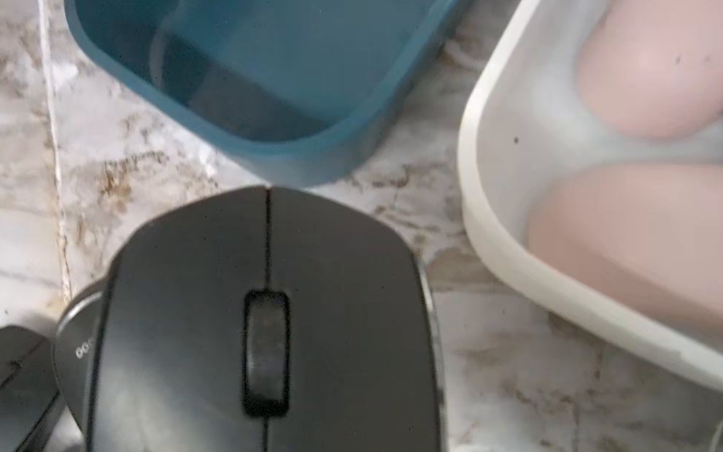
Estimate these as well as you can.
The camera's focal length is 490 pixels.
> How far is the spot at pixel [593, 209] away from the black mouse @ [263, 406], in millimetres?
Roughly 179 millimetres.
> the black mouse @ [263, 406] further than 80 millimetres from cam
No.
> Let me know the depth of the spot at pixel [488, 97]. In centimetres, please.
Roughly 18.6 centimetres.
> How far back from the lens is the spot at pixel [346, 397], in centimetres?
Roughly 6.9 centimetres.
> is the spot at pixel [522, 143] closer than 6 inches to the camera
No.
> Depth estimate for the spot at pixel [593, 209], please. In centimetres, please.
Roughly 21.2 centimetres.
